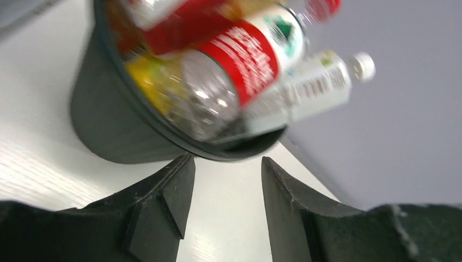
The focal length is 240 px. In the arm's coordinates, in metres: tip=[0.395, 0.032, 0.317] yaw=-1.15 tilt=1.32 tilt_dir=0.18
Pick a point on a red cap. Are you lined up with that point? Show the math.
Red cap: at (318, 10)
Where the gripper would land if lowered straight down: (97, 190)
Error right in the picture: about 0.083 m
Error up in the picture: about 0.156 m
Picture right, in the arm's axes = (cos(yaw), sin(yaw)) = (cos(-1.15), sin(-1.15)) = (0.408, -0.913)
Picture up, in the arm's axes = (-sin(yaw), cos(yaw)) = (0.913, 0.408)
Move = error right * picture right + error up * picture up = 0.083 * (0.408, -0.913) + 0.156 * (0.913, 0.408) = (0.176, -0.012) m
New position = tip + move = (0.395, 0.032) + (0.176, -0.012) = (0.571, 0.020) m
Distance to move = sqrt(0.176^2 + (-0.012)^2) = 0.176 m
Lined up (within 0.02 m)? 0.176 >= 0.02, so no
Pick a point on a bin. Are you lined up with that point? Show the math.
Bin: at (122, 128)
Where the gripper would land if lowered straight down: (97, 190)
Error right in the picture: about -0.031 m, after correcting for the viewing angle (in raw pixels, the point is right of the landing spot)
Error up in the picture: about 0.047 m
Picture right, in the arm's axes = (cos(yaw), sin(yaw)) = (cos(-1.15), sin(-1.15)) = (0.408, -0.913)
Picture up, in the arm's axes = (-sin(yaw), cos(yaw)) = (0.913, 0.408)
Move = error right * picture right + error up * picture up = -0.031 * (0.408, -0.913) + 0.047 * (0.913, 0.408) = (0.030, 0.047) m
New position = tip + move = (0.395, 0.032) + (0.030, 0.047) = (0.425, 0.079) m
Distance to move = sqrt(0.030^2 + 0.047^2) = 0.056 m
Lined up (within 0.02 m)? 0.056 >= 0.02, so no
